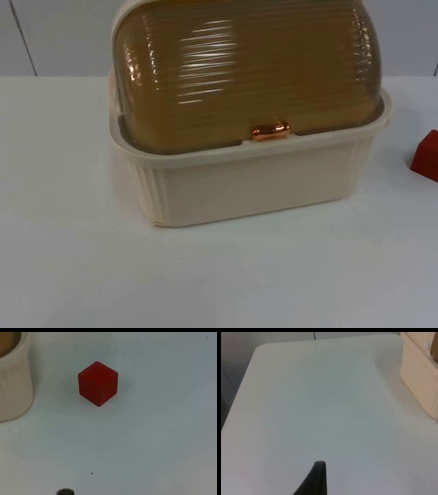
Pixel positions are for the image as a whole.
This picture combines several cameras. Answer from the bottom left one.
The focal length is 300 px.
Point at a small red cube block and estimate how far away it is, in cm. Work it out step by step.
Location: (98, 383)
Edges: (81, 371), (115, 394)
Size in the image = sqrt((115 - 81)^2 + (394 - 371)^2) = 41 px
True size ≈ 7.3 cm
Depth = focal length * true size / size in the image = 300 * 7.3 / 41 = 53.4 cm
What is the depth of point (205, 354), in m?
0.609
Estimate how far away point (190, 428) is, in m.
0.489
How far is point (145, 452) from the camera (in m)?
0.462
